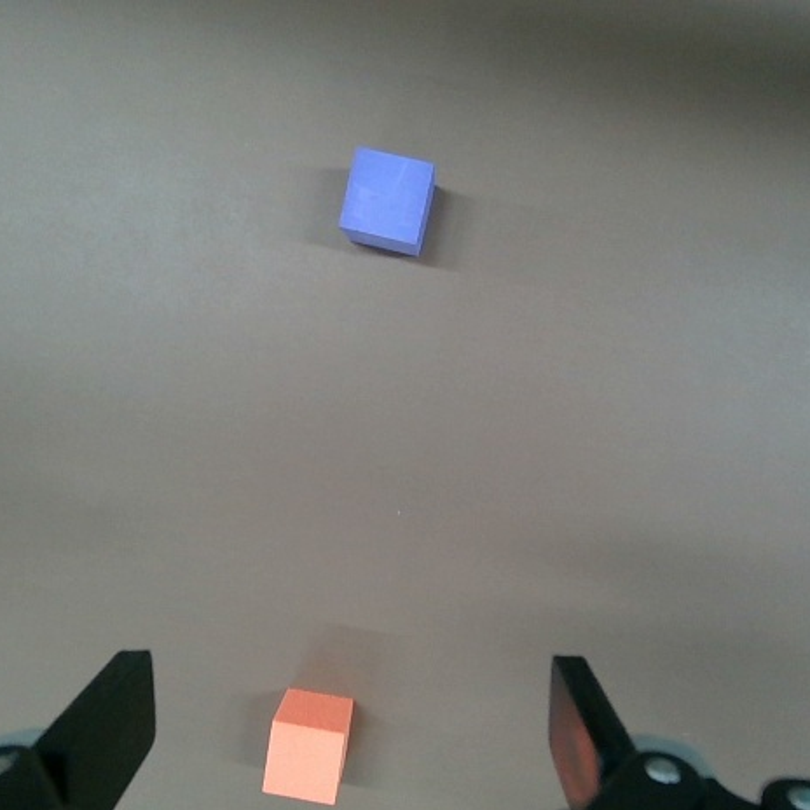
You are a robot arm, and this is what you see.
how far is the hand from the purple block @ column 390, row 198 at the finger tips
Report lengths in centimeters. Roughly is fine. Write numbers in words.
Forty centimetres
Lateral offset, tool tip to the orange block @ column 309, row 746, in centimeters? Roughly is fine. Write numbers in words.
Six centimetres left
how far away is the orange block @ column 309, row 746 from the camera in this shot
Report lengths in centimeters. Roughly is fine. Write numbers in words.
Fifty-four centimetres
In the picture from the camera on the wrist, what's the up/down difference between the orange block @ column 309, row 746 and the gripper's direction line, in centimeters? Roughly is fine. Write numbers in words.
Twenty-five centimetres down
